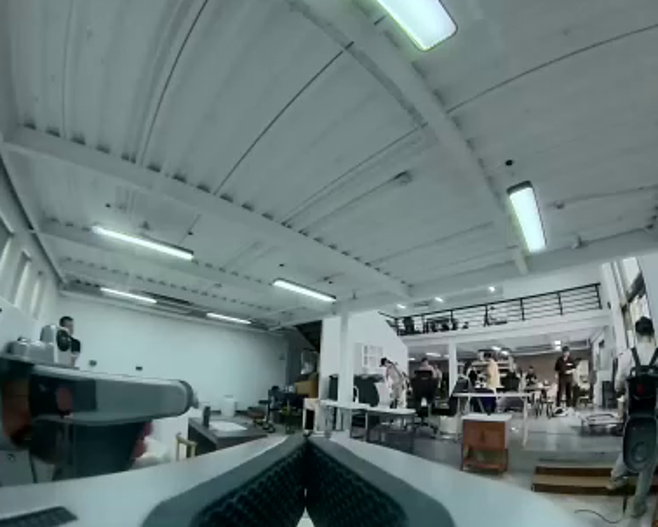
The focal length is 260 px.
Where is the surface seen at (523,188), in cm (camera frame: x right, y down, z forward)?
(138.6, -56.9, 165.3)

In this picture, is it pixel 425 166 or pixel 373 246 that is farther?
pixel 373 246

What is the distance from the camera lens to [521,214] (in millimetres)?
1893

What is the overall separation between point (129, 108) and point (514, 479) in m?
5.205

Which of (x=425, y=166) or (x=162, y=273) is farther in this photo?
(x=162, y=273)

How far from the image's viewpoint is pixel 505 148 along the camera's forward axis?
1.744 meters

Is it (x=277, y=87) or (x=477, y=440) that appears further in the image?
(x=477, y=440)

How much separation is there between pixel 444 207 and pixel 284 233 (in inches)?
66.01

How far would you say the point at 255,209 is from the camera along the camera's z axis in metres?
2.615

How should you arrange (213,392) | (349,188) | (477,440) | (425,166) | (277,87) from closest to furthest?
1. (277,87)
2. (425,166)
3. (349,188)
4. (477,440)
5. (213,392)

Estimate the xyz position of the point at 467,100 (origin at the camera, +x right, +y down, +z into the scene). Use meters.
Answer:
(0.872, -1.048, 1.457)

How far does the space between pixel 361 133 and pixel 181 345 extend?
4.909 metres

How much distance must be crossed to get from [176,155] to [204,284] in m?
3.121

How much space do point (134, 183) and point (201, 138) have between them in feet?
2.322

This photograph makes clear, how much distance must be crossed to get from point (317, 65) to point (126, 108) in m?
1.301

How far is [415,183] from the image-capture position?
7.249 feet

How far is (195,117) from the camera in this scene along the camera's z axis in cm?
157.3

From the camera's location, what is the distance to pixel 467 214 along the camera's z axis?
255.7 centimetres

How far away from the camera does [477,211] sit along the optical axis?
97.90 inches

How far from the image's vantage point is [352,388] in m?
4.834

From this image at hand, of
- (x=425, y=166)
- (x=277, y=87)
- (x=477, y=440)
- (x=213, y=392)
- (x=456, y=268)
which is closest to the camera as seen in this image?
(x=277, y=87)

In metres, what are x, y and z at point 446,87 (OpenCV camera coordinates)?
(0.713, -1.078, 1.406)

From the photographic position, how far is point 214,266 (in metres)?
3.958
